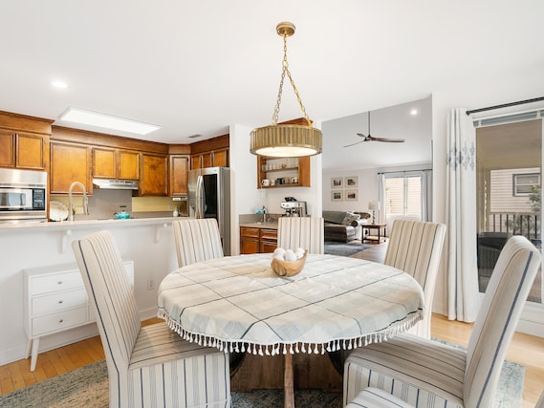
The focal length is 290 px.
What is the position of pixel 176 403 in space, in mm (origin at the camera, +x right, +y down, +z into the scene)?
(-397, 833, 1210)

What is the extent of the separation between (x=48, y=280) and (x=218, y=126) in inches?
120

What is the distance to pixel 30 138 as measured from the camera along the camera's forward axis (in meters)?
3.91

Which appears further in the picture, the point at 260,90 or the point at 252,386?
the point at 260,90

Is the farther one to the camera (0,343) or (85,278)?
(0,343)

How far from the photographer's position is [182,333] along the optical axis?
1.20m

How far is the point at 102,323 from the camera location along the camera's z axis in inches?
44.3

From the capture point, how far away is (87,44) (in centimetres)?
215

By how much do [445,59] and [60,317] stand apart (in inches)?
143

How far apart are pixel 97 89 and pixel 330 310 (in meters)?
3.18

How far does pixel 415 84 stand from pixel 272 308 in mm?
2754

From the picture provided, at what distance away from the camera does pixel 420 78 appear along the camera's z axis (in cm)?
274

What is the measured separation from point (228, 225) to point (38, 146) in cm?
278

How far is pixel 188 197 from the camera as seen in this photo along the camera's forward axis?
4911mm

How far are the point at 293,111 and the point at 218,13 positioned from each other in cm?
209

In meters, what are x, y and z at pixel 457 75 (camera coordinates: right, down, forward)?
(1.75, -1.21, 2.69)

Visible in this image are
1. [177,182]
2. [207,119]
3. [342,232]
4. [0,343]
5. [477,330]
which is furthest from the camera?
[342,232]

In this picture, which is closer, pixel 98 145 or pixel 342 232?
pixel 98 145

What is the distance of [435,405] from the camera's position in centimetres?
105

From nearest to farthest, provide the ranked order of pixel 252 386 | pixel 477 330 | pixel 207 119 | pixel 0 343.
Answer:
1. pixel 477 330
2. pixel 252 386
3. pixel 0 343
4. pixel 207 119

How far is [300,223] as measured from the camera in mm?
2734

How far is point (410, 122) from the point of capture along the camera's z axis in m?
6.28

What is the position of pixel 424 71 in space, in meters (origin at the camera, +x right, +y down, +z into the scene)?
(1.38, -1.20, 2.58)
